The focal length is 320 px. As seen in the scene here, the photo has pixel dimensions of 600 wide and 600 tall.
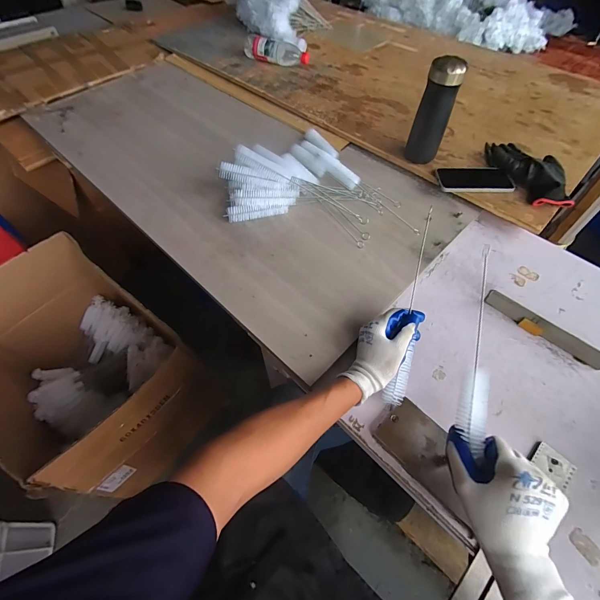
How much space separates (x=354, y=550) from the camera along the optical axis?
3.163 feet

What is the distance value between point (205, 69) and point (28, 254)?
81.0cm

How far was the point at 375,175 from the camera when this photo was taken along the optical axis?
0.780 metres

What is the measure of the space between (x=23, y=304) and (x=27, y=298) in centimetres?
2.1

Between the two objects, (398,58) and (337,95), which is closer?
(337,95)

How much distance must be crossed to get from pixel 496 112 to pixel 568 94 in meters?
0.280

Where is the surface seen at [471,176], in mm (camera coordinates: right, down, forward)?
(402, -289, 756)

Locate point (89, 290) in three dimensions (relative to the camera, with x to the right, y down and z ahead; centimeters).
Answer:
(-77.6, -3.5, 119.0)

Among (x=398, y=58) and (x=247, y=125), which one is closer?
(x=247, y=125)

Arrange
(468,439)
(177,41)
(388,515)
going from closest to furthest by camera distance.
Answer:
(468,439)
(388,515)
(177,41)

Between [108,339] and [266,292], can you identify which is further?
[108,339]

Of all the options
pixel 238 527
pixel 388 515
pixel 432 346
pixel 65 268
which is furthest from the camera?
pixel 65 268

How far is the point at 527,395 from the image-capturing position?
0.512 meters

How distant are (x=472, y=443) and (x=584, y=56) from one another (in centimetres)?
165.7

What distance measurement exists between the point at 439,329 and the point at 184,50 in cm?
128.0

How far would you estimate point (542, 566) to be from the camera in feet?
0.995

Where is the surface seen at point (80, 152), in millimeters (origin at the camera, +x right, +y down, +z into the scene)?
(-589, -396, 867)

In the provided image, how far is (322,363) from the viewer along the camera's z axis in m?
0.520

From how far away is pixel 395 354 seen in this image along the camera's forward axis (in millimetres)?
462

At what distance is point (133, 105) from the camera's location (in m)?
0.992

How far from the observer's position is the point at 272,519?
1.594ft

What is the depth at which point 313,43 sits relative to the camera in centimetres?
119.3

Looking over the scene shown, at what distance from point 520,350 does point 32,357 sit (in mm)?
1416
